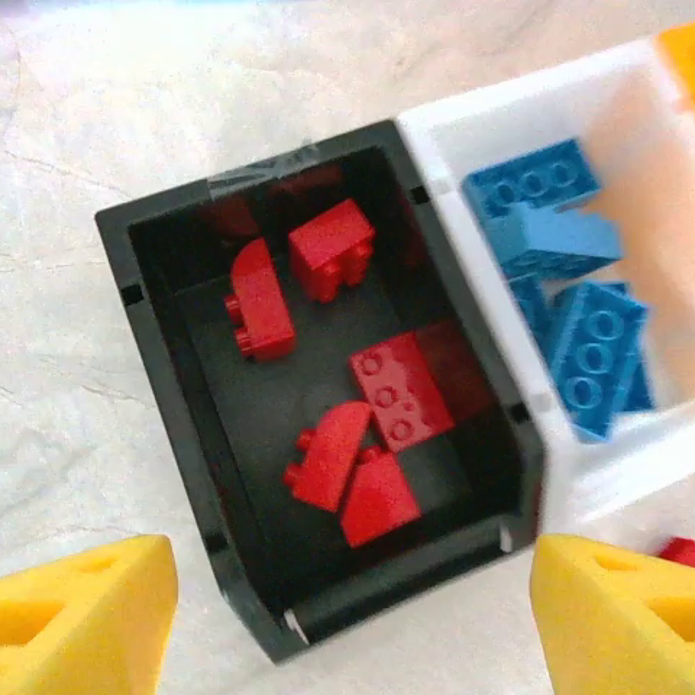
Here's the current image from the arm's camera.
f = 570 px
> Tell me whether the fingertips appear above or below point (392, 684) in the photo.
Above.
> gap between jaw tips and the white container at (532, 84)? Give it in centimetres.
21.1 centimetres.
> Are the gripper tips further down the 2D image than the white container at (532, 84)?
Yes.
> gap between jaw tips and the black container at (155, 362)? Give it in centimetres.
12.6 centimetres.
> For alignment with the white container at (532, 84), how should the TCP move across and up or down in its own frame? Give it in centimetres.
Right 7.4 centimetres, up 6.8 centimetres.
